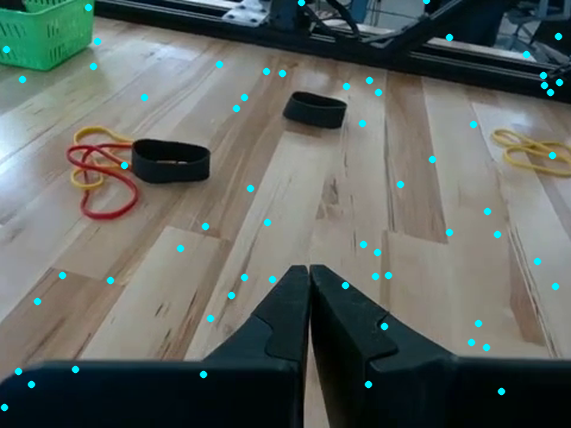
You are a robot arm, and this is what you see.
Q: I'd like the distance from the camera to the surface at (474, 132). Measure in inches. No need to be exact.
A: 15 inches
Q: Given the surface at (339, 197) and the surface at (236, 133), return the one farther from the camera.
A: the surface at (236, 133)
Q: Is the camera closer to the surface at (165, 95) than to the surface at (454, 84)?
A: yes
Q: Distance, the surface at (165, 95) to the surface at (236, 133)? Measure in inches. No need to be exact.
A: 4 inches
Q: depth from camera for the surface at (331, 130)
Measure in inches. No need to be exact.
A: 14 inches
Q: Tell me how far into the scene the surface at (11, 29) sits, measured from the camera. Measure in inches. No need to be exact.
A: 13 inches
